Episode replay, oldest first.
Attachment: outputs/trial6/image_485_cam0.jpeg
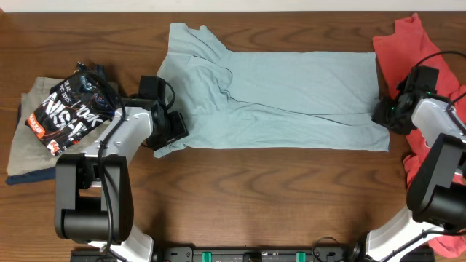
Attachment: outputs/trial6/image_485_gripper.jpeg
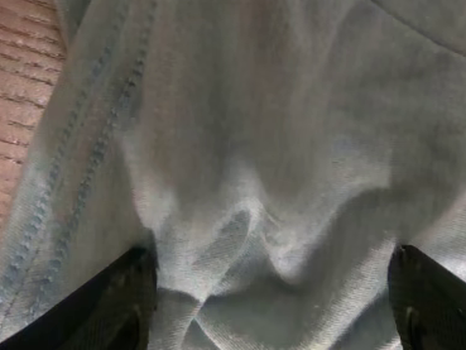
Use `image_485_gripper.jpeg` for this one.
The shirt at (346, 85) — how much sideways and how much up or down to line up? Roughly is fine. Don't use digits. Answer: Two centimetres to the right, four centimetres up.
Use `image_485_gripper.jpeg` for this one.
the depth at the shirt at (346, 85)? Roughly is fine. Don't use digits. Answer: Nine centimetres.
